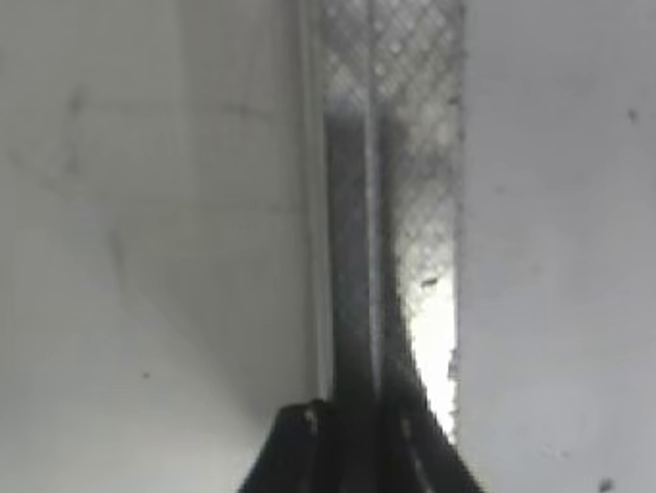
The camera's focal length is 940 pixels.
Question: Roughly how far is the frame strip at [401, 85] from the surface at [239, 212] in the actual scene? No need to be exact. Use a full sentence.
Answer: The vector from the frame strip at [401, 85] to the surface at [239, 212] has a length of 24 mm.

Question: Roughly how far is the surface at [422, 247] from the surface at [585, 353] in the actual scene? No need to be exact. Use a full sentence.
Answer: The vector from the surface at [422, 247] to the surface at [585, 353] has a length of 28 mm.

Question: Roughly how far is the surface at [406, 58] from the surface at [168, 391] in the actual scene? No need to be exact. Use a full sentence.
Answer: The vector from the surface at [406, 58] to the surface at [168, 391] has a length of 55 mm.

Question: Roughly how far is the surface at [302, 312] from the surface at [227, 314] in the actual scene? No need to be exact. Use a full sentence.
Answer: The vector from the surface at [302, 312] to the surface at [227, 314] has a length of 9 mm.

Question: Depth reading at the surface at [239, 212]? No need to be exact. Use a full sentence.
Answer: The depth of the surface at [239, 212] is 112 mm.

